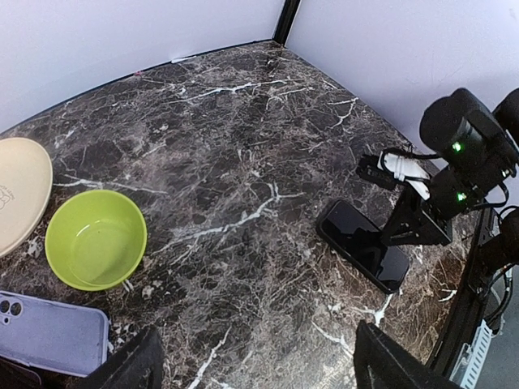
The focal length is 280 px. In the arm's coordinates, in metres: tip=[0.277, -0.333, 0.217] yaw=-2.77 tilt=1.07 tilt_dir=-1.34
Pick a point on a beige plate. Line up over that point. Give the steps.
Beige plate: pixel (20, 194)
Spot straight below the gripper: (210, 360)
Gap right in the image ≈ -0.281 m
Gap up in the image ≈ 0.161 m
Image right, in the arm's axes = (cos(yaw), sin(yaw)) = (cos(-2.77), sin(-2.77)) = (-0.932, -0.363)
Image up, in the arm's axes = (-sin(yaw), cos(yaw)) = (0.363, -0.932)
Move = gap right × image right + gap up × image up = -0.281 × (-0.932, -0.363) + 0.161 × (0.363, -0.932) = (0.320, -0.048) m
Target = tip + move = (0.277, -0.333) + (0.320, -0.048) = (0.597, -0.381) m
Length of the move = √(0.320² + (-0.048)²) = 0.324 m
Already lined up (within 0.02 m)? 0.324 ≥ 0.02, so no
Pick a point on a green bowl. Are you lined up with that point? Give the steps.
Green bowl: pixel (96, 239)
Spot straight below the gripper: (210, 360)
Gap right in the image ≈ -0.142 m
Gap up in the image ≈ 0.117 m
Image right, in the arm's axes = (cos(yaw), sin(yaw)) = (cos(-2.77), sin(-2.77)) = (-0.932, -0.363)
Image up, in the arm's axes = (-sin(yaw), cos(yaw)) = (0.363, -0.932)
Move = gap right × image right + gap up × image up = -0.142 × (-0.932, -0.363) + 0.117 × (0.363, -0.932) = (0.175, -0.057) m
Target = tip + move = (0.277, -0.333) + (0.175, -0.057) = (0.452, -0.390) m
Length of the move = √(0.175² + (-0.057)²) = 0.184 m
Lined up (within 0.02 m)? 0.184 ≥ 0.02, so no
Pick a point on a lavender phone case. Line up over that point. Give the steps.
Lavender phone case: pixel (49, 332)
Spot straight below the gripper: (210, 360)
Gap right in the image ≈ -0.179 m
Gap up in the image ≈ 0.000 m
Image right, in the arm's axes = (cos(yaw), sin(yaw)) = (cos(-2.77), sin(-2.77)) = (-0.932, -0.363)
Image up, in the arm's axes = (-sin(yaw), cos(yaw)) = (0.363, -0.932)
Move = gap right × image right + gap up × image up = -0.179 × (-0.932, -0.363) + 0.000 × (0.363, -0.932) = (0.167, 0.065) m
Target = tip + move = (0.277, -0.333) + (0.167, 0.065) = (0.444, -0.268) m
Length of the move = √(0.167² + 0.065²) = 0.179 m
Already lined up (within 0.02 m)? 0.179 ≥ 0.02, so no
